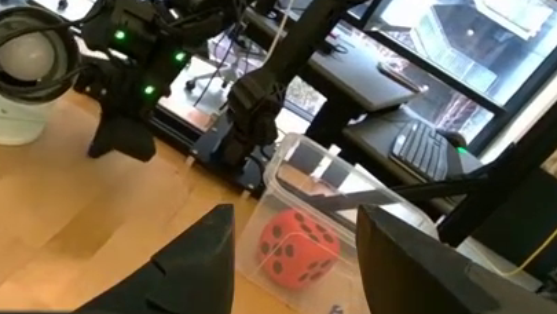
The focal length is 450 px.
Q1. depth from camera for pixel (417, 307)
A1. roughly 7.7 centimetres

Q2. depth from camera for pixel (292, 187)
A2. roughly 73.4 centimetres

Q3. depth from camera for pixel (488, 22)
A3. roughly 342.6 centimetres

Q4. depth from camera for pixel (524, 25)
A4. roughly 339.7 centimetres

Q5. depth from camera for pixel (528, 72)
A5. roughly 351.0 centimetres

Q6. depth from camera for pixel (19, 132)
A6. roughly 55.9 centimetres

